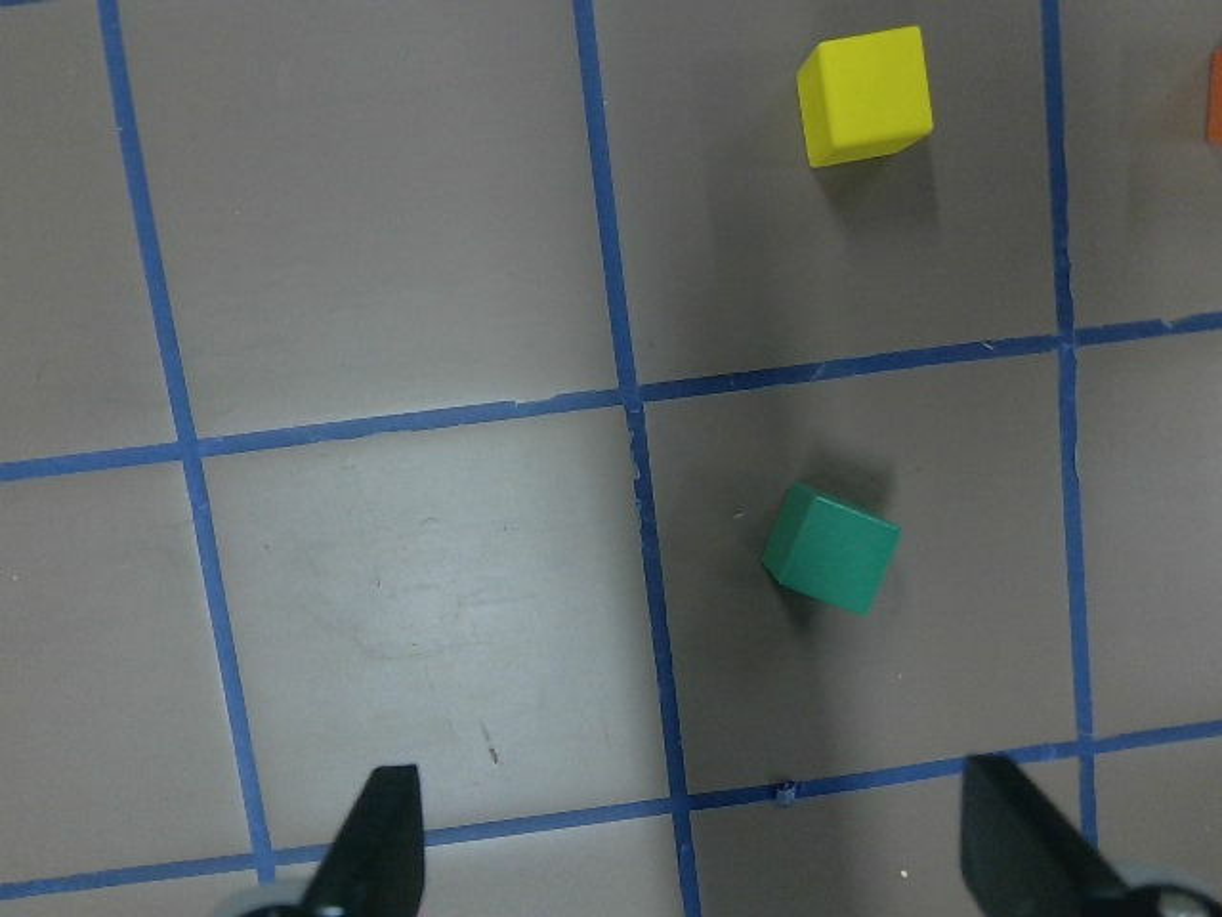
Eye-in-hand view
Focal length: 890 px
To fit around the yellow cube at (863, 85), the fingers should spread 61 millimeters.
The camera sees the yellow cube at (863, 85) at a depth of 415 millimeters.
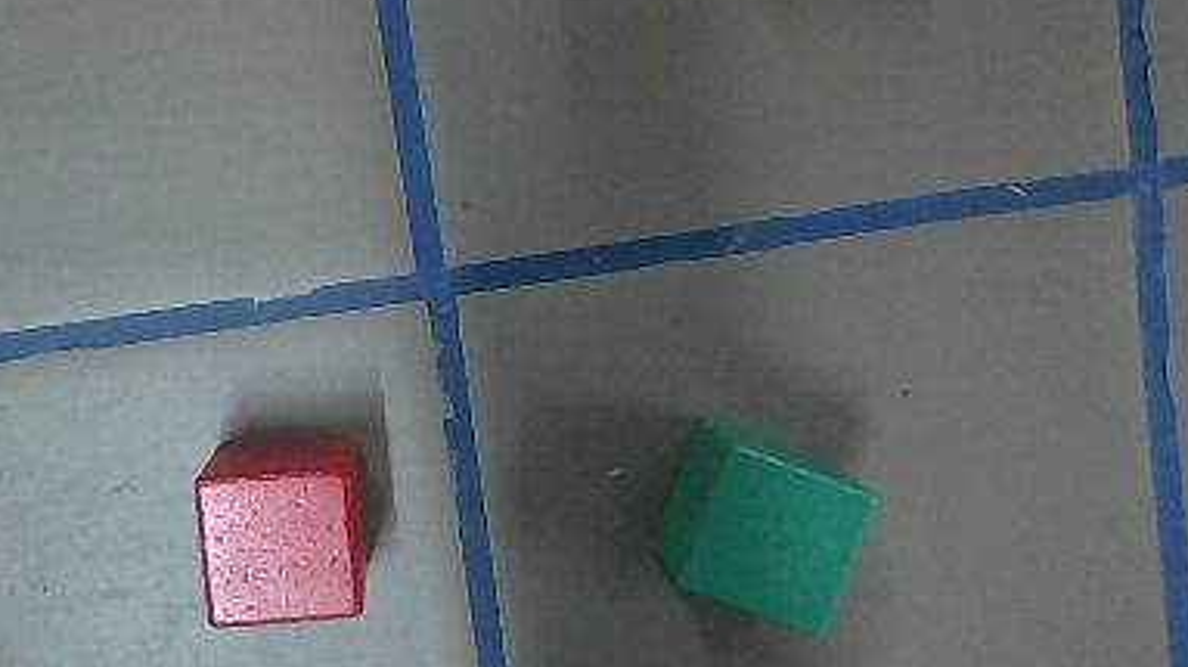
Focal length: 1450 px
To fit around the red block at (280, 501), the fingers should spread 50 millimeters.
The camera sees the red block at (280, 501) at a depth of 455 millimeters.
